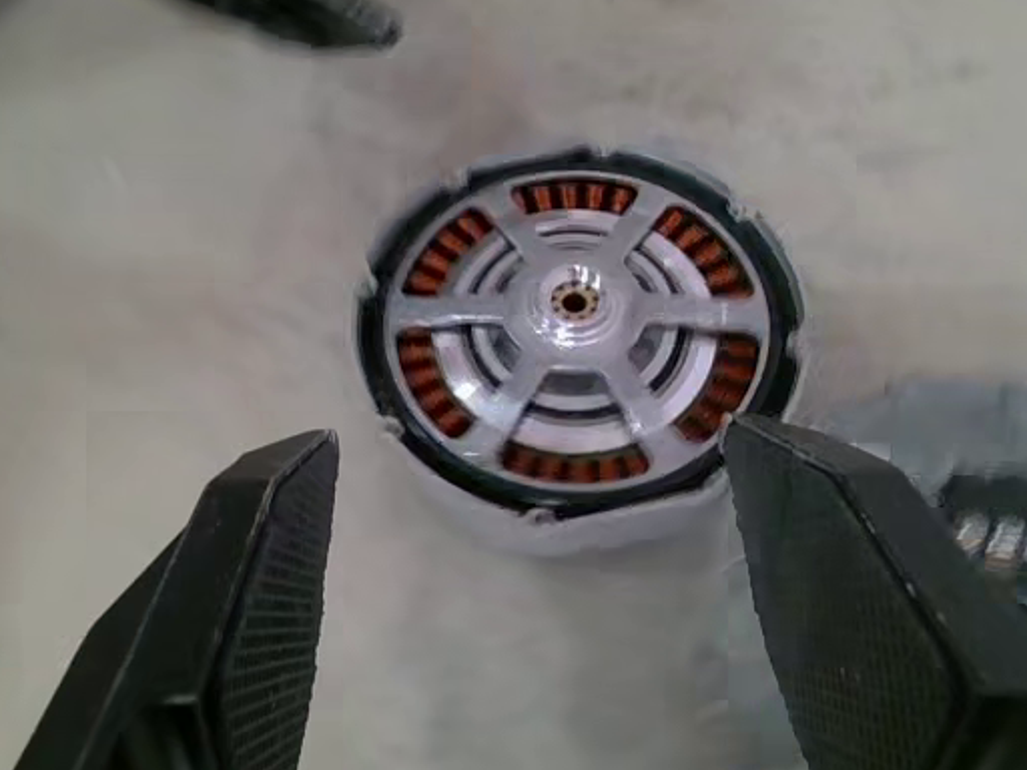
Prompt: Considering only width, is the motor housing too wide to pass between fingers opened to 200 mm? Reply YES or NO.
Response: NO.

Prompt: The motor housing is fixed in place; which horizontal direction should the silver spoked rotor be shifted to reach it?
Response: Right.

